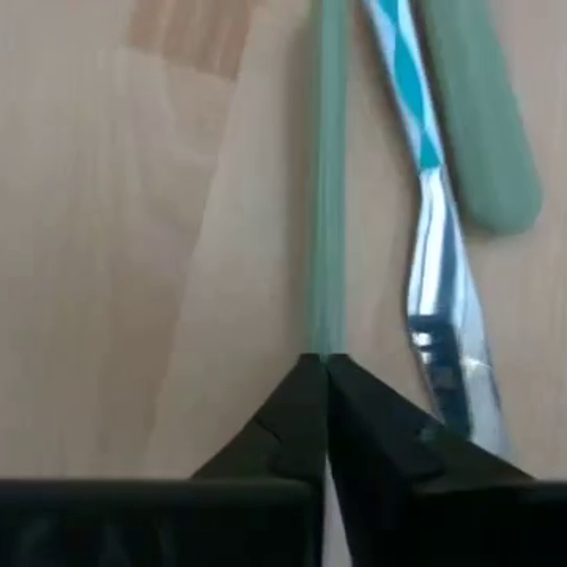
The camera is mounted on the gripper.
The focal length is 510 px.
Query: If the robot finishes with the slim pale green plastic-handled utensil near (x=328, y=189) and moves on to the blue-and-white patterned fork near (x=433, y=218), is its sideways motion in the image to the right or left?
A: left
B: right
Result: B
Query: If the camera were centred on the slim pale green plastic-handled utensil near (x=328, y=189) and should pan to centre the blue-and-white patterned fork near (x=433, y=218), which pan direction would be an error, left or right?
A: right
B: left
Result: B
